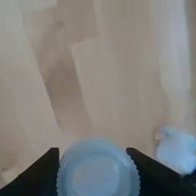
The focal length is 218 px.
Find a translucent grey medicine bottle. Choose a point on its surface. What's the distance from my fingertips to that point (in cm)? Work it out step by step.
Where the fingertips would meet: at (91, 157), depth ≈ 10.9 cm
Translucent grey medicine bottle: at (95, 180), depth ≈ 8.1 cm
Forward = object depth − fingertip depth = 8.1 − 10.9 = -2.8 cm
Right of the fingertips ≈ -0.1 cm
Down from the fingertips ≈ 0.4 cm
Distance = √(forward² + right² + down²) = √((-2.8)² + (-0.1)² + 0.4²) = 2.8 cm
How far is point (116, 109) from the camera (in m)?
0.340
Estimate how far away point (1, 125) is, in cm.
27.1
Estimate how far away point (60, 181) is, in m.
0.081
